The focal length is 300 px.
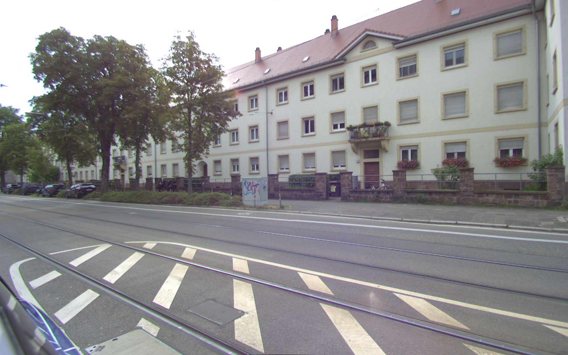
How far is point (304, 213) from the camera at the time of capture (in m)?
12.6

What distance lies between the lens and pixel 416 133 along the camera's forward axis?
19639 millimetres

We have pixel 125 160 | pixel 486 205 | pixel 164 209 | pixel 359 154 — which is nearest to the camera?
pixel 486 205

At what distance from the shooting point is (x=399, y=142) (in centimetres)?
2034

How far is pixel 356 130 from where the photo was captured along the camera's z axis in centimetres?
2199

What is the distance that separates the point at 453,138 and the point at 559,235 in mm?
12797

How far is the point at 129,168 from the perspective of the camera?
4449 centimetres

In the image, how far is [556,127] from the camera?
43.2ft

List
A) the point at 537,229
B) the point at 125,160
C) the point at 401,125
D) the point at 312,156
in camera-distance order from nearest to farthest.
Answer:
1. the point at 537,229
2. the point at 401,125
3. the point at 312,156
4. the point at 125,160

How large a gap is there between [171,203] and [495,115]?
65.1ft

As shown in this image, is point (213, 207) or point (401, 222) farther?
point (213, 207)

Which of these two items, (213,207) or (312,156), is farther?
(312,156)

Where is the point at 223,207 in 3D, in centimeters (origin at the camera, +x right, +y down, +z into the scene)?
(-299, 160, 1572)

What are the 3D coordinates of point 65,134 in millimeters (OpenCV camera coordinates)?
(-21791, -4166, 30022)

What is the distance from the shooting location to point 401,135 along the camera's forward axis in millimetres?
20217

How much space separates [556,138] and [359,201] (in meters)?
9.10

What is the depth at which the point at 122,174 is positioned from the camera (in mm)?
45743

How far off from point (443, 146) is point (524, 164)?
4135 mm

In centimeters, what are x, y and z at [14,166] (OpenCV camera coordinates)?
(-4050, -148, 4499)

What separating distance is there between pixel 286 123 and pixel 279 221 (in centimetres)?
1742

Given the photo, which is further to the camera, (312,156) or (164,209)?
(312,156)

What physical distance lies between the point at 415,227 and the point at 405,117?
14038 mm

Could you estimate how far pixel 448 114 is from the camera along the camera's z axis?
18.6 meters
